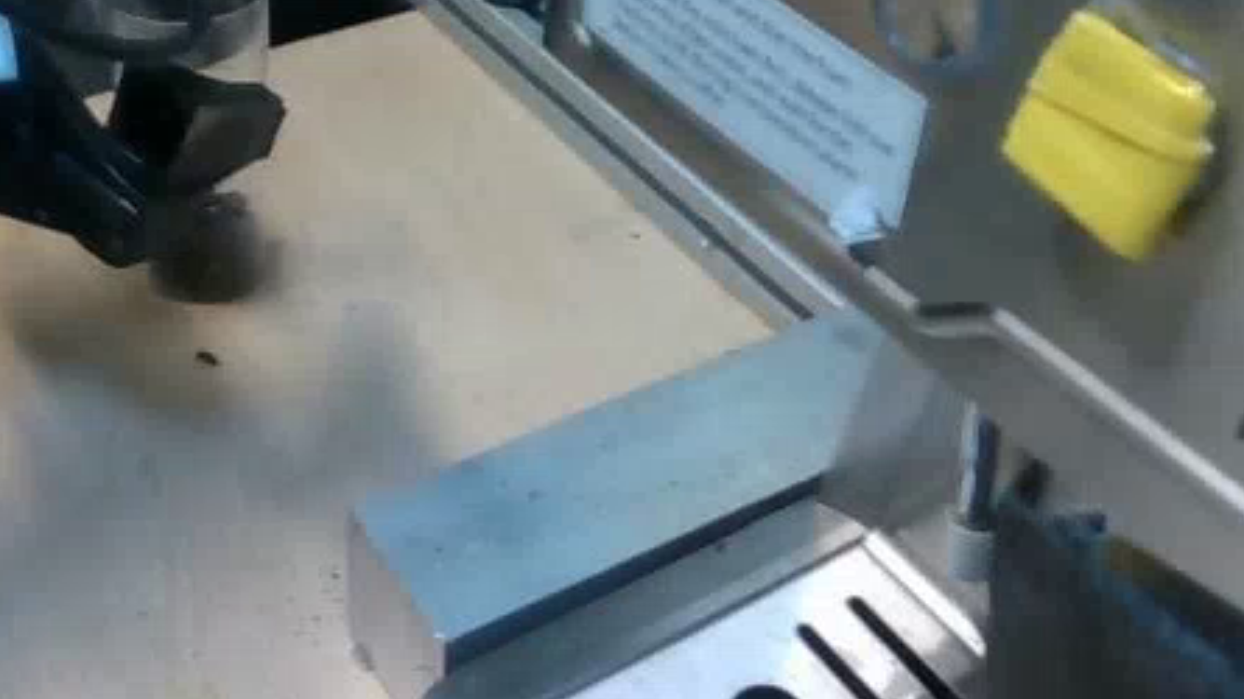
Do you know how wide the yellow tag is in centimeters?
2.1
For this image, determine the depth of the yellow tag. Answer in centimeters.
17.5
